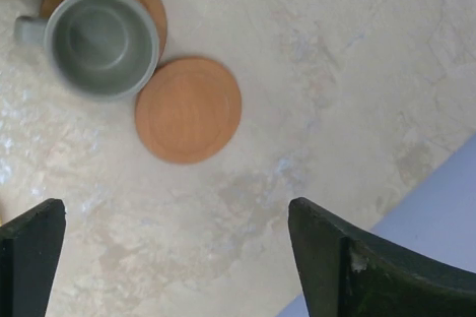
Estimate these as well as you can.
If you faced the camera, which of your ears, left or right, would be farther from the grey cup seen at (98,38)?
left
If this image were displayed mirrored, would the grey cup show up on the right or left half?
right
